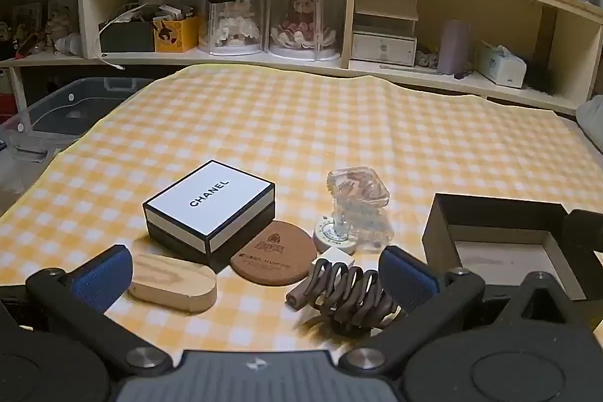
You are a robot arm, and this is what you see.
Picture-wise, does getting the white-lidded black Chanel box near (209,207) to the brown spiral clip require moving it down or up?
Down
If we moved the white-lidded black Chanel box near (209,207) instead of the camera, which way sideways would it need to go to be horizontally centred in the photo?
Right
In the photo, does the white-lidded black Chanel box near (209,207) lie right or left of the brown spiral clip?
Left
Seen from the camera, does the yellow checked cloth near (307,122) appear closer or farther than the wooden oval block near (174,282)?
Farther
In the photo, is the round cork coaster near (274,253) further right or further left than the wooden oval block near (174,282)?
Right
